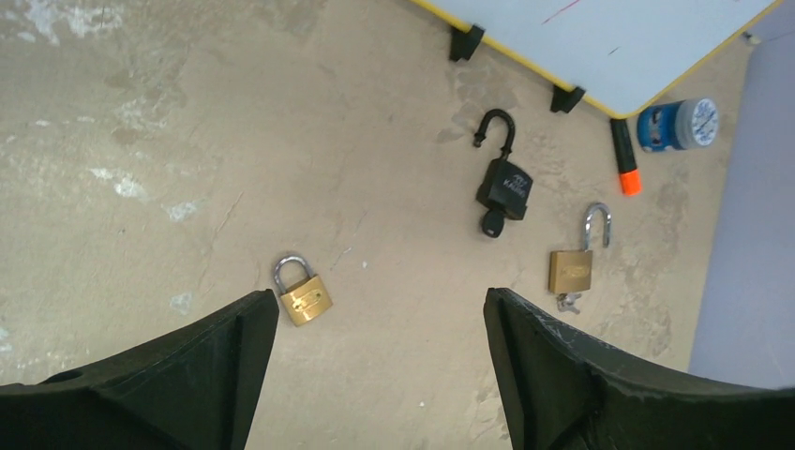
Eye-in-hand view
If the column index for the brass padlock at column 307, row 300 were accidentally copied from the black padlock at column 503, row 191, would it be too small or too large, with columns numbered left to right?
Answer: too large
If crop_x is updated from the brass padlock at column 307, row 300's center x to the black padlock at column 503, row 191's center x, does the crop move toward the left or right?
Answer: right
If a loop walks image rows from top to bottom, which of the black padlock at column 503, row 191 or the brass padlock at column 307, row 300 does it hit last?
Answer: the brass padlock
